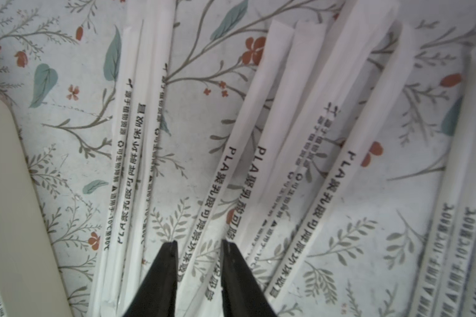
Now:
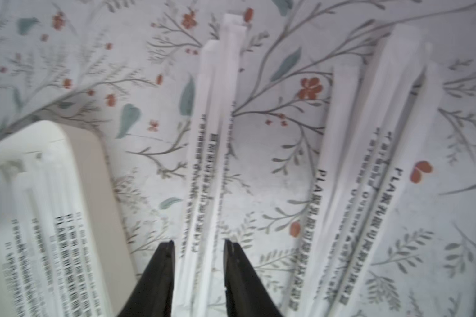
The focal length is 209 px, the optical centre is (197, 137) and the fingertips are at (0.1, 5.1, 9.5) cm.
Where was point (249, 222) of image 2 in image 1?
[183, 209]
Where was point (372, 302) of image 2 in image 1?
[309, 296]
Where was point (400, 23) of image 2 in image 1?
out of view
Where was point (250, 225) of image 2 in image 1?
[183, 212]
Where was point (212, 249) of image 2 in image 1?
[141, 239]
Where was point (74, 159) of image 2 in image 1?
out of view
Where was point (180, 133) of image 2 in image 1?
[105, 103]
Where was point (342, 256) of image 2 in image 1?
[279, 247]
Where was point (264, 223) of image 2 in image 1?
[199, 210]
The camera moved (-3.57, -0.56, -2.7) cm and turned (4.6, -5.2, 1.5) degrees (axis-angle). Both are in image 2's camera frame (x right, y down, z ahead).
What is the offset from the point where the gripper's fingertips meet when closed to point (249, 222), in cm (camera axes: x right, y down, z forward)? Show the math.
In image 1: (183, 209)
Lens distortion: small
With the camera's turn undone = (183, 209) rotated by (-4.6, 5.2, -1.5) degrees = (204, 228)
Disparity in x = 204 - 249 = -45 px
Pixels from centre = 204 - 197 = 7 px
Depth = (focal length × move right - pixels from centre × move ahead) / disparity = (209 × (-3.57) - 7 × (-2.7)) / (-45) = (-746.13 - (-18.9)) / (-45) = -727.23 / (-45) = 16.2 cm
Right of the camera ≈ 4.0 cm
Down from the camera ≈ 6.1 cm
From the fingertips = (right, down, depth) - fingertips = (4.0, 6.1, 16.2) - (0.1, 5.1, 9.5) = (3.9, 1.0, 6.7) cm
Between the fingers? no
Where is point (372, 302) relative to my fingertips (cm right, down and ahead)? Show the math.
In image 1: (309, 296)
Lens distortion: small
With the camera's turn undone = (309, 296) rotated by (-4.6, 5.2, -1.5) degrees = (349, 331)
Disparity in y = 331 - 302 = 29 px
Pixels from centre = 331 - 137 = 194 px
Depth = (focal length × move down - pixels from centre × move ahead) / disparity = (209 × (-0.56) - 194 × (-2.7)) / 29 = (-117.04 - (-523.8)) / 29 = 406.76 / 29 = 14.0 cm
Right of the camera ≈ 11.8 cm
Down from the camera ≈ 10.4 cm
From the fingertips = (right, down, depth) - fingertips = (11.8, 10.4, 14.0) - (0.1, 5.1, 9.5) = (11.7, 5.3, 4.5) cm
Between the fingers? no
